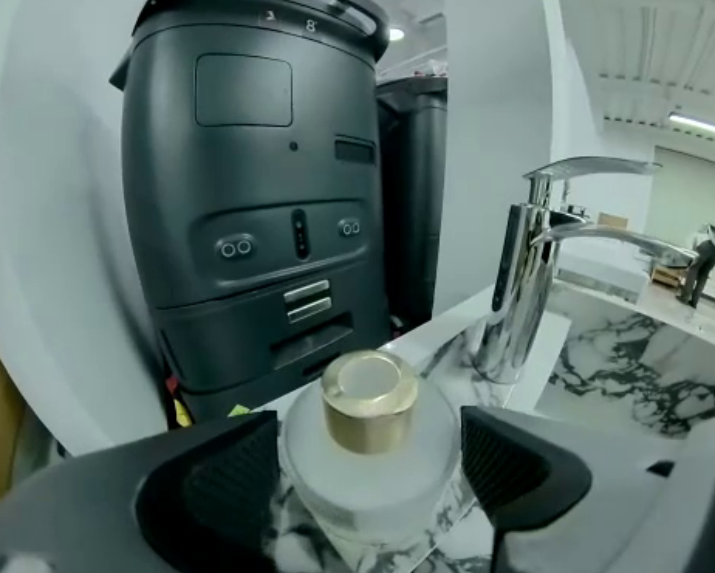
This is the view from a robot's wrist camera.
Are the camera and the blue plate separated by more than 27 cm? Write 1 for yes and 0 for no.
I can't tell, because I don't see any blue plate.
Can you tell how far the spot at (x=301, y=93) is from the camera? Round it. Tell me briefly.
The camera sees the spot at (x=301, y=93) at a depth of 35 cm.
